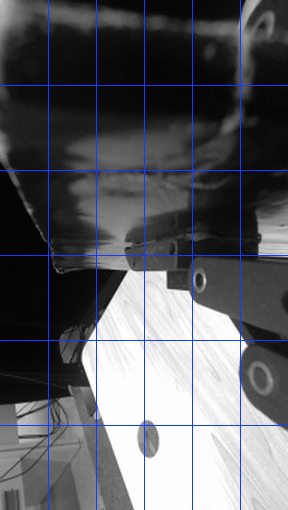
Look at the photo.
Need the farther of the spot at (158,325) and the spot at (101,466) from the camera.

the spot at (101,466)

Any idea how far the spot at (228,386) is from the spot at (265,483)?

9.9 cm

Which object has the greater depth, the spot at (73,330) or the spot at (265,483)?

the spot at (73,330)

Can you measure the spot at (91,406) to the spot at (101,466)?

27.4 cm

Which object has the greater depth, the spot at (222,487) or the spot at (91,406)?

the spot at (91,406)

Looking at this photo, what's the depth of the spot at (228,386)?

35.9 cm

